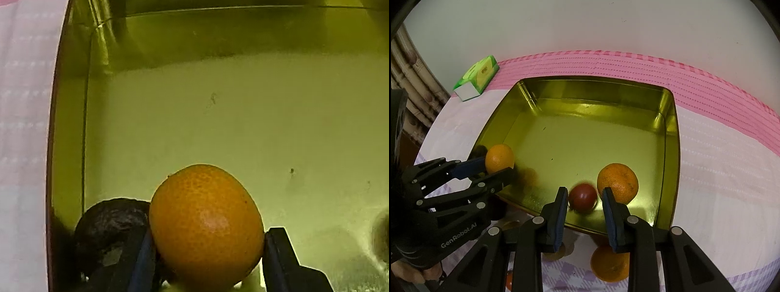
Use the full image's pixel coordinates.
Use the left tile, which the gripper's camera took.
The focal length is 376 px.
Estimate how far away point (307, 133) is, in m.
0.18
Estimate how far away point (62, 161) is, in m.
0.13
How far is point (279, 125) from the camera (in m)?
0.18
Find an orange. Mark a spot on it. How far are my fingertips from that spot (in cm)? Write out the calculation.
Where the fingertips would meet: at (204, 237), depth ≈ 13.1 cm
Orange: at (207, 224), depth ≈ 10.6 cm
Ahead = object depth - fingertip depth = 10.6 - 13.1 = -2.5 cm
Right of the fingertips ≈ 0.1 cm
Down from the fingertips ≈ -1.0 cm
Distance = √(ahead² + right² + down²) = √((-2.5)² + 0.1² + (-1.0)²) = 2.7 cm
